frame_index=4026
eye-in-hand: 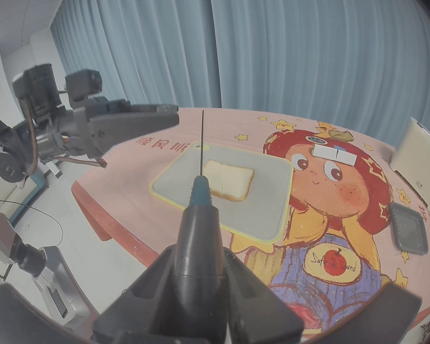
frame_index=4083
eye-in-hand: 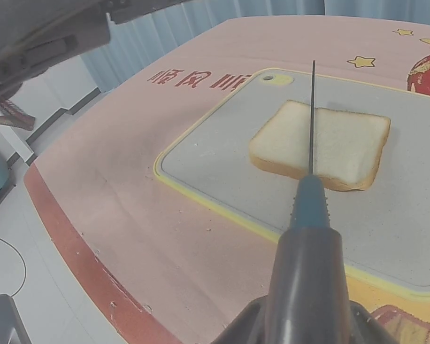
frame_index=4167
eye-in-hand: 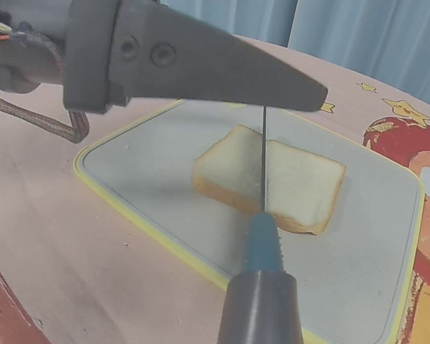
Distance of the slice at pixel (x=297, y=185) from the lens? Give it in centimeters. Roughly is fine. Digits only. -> 17
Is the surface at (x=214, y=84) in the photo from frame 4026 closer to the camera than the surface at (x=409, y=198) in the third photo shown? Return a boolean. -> false
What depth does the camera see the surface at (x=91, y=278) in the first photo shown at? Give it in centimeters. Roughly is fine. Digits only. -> 66
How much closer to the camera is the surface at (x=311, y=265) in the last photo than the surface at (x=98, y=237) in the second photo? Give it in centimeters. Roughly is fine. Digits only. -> 8
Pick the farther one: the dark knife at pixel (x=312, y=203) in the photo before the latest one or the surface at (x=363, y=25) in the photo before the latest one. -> surface at (x=363, y=25) in the photo before the latest one
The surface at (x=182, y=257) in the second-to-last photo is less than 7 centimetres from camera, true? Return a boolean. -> false
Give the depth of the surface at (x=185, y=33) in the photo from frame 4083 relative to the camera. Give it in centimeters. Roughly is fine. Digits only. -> 146
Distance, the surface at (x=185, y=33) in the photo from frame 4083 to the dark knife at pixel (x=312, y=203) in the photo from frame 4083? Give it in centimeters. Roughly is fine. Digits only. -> 165
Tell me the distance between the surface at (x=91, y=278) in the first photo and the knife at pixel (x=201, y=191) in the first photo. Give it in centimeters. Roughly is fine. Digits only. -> 140
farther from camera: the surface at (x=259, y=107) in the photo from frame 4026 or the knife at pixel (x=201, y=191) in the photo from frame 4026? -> surface at (x=259, y=107) in the photo from frame 4026
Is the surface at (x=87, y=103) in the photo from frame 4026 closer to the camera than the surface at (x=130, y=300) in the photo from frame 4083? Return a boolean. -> true
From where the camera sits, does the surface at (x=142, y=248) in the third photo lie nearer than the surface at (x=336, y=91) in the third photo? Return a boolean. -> true
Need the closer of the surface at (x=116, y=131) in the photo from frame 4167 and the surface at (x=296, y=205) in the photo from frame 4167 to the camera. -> surface at (x=296, y=205) in the photo from frame 4167
